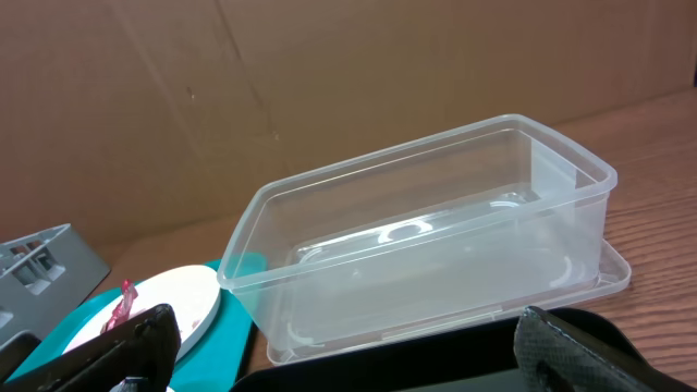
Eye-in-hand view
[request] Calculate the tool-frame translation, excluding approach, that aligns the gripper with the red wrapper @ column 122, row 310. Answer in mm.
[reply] left: 274mm; down: 235mm
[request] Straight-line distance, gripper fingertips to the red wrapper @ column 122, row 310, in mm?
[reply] 443mm
